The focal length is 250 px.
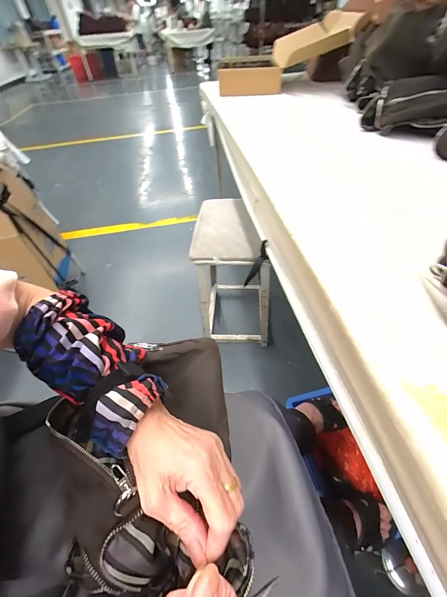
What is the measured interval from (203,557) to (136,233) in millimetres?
1750

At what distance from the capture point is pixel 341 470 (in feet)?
2.034

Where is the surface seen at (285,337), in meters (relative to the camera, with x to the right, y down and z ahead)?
(0.270, 0.168, 1.078)

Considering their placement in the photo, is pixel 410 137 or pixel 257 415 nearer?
pixel 257 415

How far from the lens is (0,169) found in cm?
87.9

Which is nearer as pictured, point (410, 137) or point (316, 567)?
point (316, 567)

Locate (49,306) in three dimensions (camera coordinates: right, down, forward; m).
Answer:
(-0.181, 0.009, 0.258)

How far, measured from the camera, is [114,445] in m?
0.203

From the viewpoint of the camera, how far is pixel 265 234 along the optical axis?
0.533 metres

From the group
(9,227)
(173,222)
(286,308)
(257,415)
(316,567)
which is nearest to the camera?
(316,567)

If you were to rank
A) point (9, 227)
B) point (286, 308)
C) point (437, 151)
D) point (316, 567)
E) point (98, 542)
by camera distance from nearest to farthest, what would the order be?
point (98, 542) → point (316, 567) → point (437, 151) → point (9, 227) → point (286, 308)

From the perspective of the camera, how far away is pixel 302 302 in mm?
409

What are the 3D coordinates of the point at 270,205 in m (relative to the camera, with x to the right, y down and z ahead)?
(0.085, -0.169, 0.453)

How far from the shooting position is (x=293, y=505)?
0.904ft

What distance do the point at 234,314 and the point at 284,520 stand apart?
999 millimetres

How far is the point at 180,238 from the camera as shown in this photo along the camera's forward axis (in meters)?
1.677

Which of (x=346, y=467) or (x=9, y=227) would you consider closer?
(x=346, y=467)

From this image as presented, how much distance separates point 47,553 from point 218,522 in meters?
0.168

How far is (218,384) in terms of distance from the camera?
1.033ft

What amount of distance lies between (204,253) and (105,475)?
56.9 centimetres

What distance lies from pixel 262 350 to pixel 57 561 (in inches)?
35.19

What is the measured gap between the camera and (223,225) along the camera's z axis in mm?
818

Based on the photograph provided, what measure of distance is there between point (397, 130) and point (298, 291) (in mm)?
618
